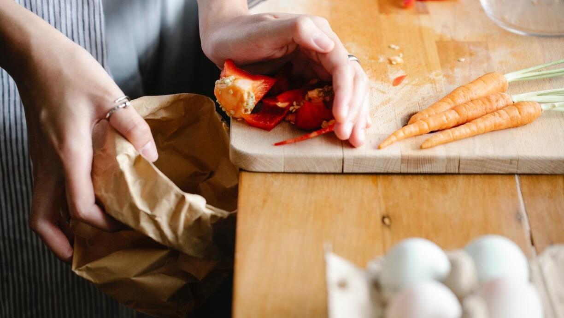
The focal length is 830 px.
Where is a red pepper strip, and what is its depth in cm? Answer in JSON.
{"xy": [308, 135], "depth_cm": 80.8}
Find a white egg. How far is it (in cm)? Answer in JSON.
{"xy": [413, 265], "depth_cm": 60.9}
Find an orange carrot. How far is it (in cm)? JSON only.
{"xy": [451, 117], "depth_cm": 83.6}
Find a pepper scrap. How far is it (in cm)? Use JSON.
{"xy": [240, 90], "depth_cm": 81.5}
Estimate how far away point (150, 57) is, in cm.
105.0
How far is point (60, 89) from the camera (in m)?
0.797
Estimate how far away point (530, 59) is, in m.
0.942
